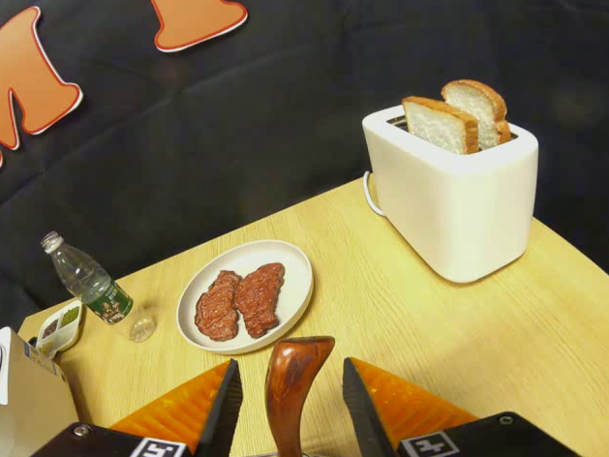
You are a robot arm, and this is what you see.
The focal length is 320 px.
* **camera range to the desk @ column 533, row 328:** 0.226 m
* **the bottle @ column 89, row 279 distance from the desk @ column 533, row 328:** 0.523 m
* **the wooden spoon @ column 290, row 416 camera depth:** 0.127 m
